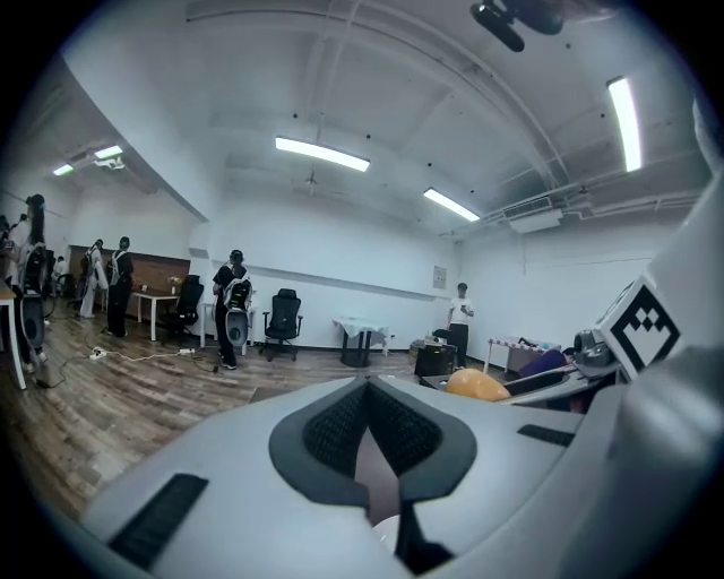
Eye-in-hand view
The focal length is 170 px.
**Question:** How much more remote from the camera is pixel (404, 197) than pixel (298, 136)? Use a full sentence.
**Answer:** The camera's distance to pixel (404, 197) is greater than its distance to pixel (298, 136) by 140 cm.

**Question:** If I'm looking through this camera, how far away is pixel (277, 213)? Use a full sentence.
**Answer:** The camera depth at pixel (277, 213) is 307 cm.

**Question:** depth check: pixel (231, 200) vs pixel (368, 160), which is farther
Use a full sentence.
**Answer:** Of pixel (231, 200) and pixel (368, 160), the more remote from the camera is pixel (231, 200).

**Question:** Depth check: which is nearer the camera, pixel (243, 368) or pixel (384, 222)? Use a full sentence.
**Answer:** Out of pixel (243, 368) and pixel (384, 222), closest to the camera is pixel (243, 368).

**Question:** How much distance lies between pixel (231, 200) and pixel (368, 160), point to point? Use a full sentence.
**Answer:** Going straight from pixel (231, 200) to pixel (368, 160) covers 285 cm.

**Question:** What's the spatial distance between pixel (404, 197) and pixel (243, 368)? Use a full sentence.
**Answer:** The Euclidean distance from pixel (404, 197) to pixel (243, 368) measures 433 cm.

